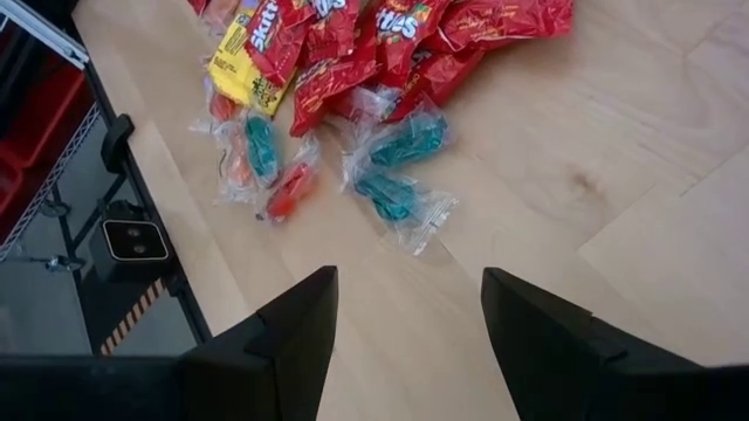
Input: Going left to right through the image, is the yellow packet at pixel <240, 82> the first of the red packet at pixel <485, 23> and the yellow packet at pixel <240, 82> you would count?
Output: Yes.
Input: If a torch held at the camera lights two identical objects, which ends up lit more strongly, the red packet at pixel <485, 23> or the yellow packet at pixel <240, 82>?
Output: The red packet.
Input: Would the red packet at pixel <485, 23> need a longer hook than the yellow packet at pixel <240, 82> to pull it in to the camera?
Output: No.
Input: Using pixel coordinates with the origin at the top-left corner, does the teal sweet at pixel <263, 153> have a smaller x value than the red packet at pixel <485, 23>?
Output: Yes.
